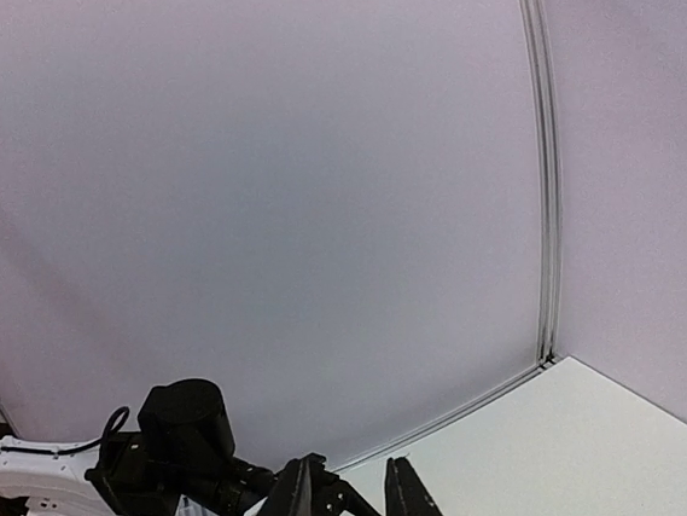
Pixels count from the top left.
### depth of the spot at (240, 15)
(Unit: millimeters) Leave out the unit.
460

### The spot at (391, 364) is how far from the camera? (Unit: millimeters) Leave out the unit.
694

### Between the spot at (60, 27) and the spot at (139, 168), how far is it? (Unit: millimeters) Leave out the unit.
221

### What's the spatial distance between the spot at (391, 364) and the spot at (641, 490)? (Unit: millimeters) Leave out the unit.
478

